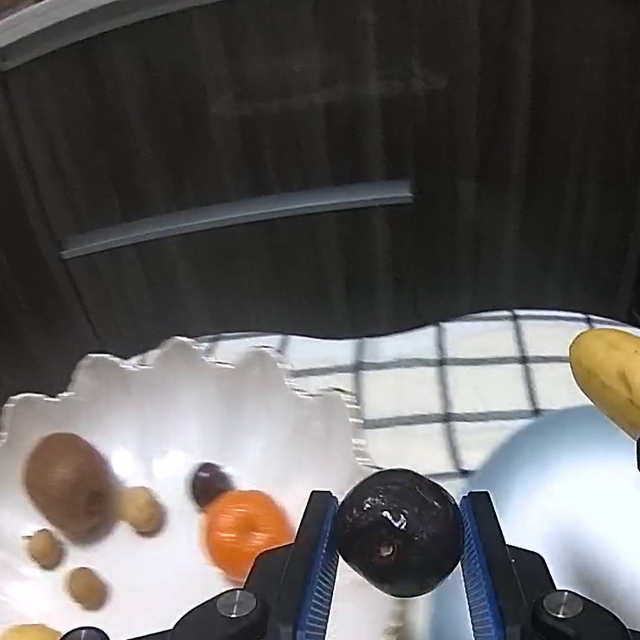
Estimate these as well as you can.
Q1. What's the minimum gripper opening that fits around the dark purple fruit at [397, 527]? No need to be exact.
A1. 1 inch.

Q2. Work out how far the banana at [637, 382] is from the kiwi at [67, 478].
A: 11 inches B: 23 inches C: 48 inches D: 99 inches
A2. A

